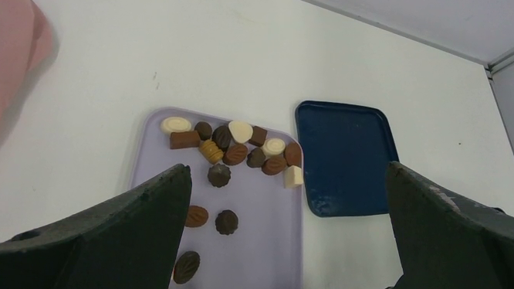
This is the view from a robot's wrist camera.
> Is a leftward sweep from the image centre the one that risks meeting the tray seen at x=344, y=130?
no
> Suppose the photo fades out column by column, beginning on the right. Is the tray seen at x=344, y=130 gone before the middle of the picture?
yes
